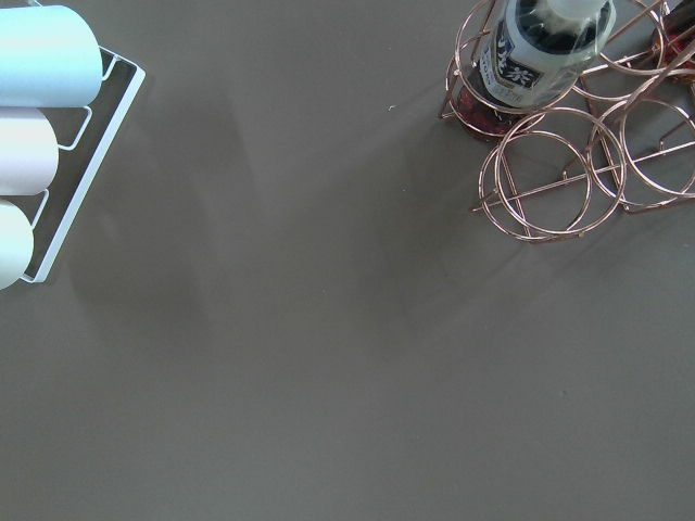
1. Estimate the distance from the camera to the spot at x=288, y=27. (Unit: centimetres)
47.4
2. Estimate depth: the spot at x=603, y=91. (Unit: centimetres)
45.1
3. For this image, determine the depth of the spot at x=599, y=348. (Unit: centimetres)
44.4
